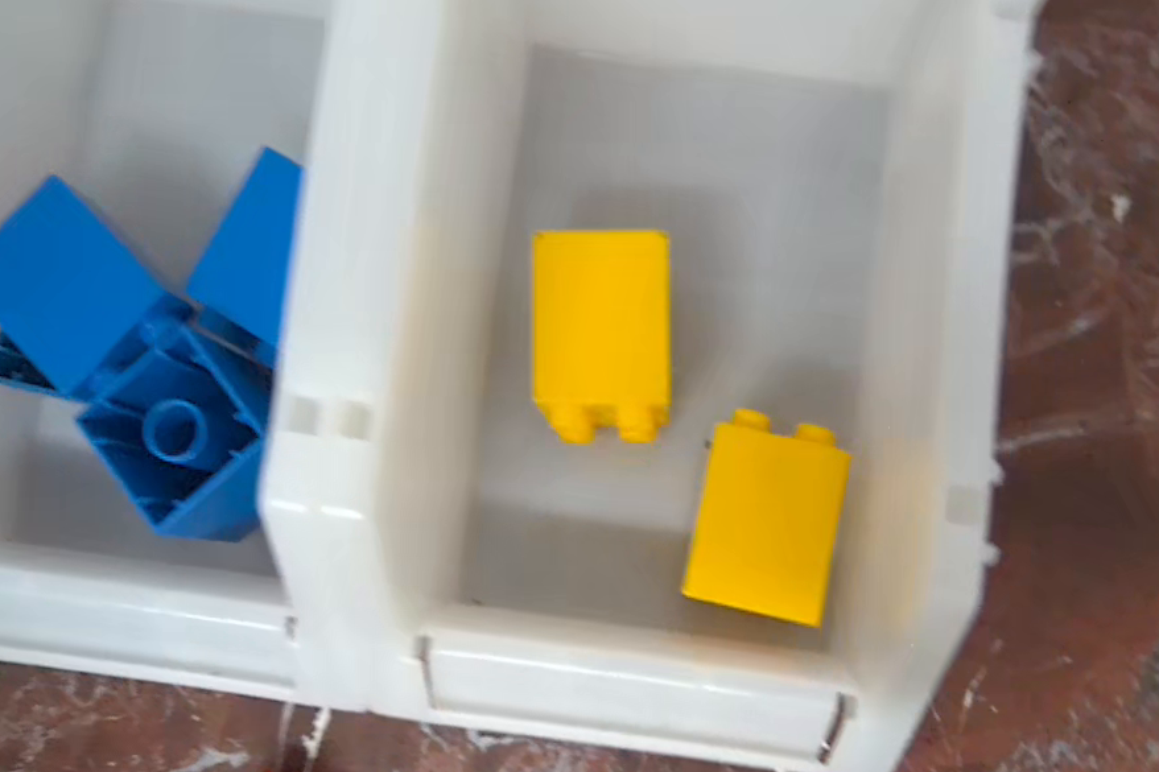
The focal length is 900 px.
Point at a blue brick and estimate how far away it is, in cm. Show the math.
Position in the image: (54, 277)
Opposite edges: (1, 227), (135, 360)
Span in the image = √((135 - 1)² + (360 - 227)²) = 189 px
True span ≈ 4.2 cm
Distance = focal length × true span / span in the image = 900 × 4.2 / 189 = 20.0 cm
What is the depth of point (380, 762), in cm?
23.8
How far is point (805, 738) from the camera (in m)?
0.20
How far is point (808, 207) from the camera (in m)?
0.24
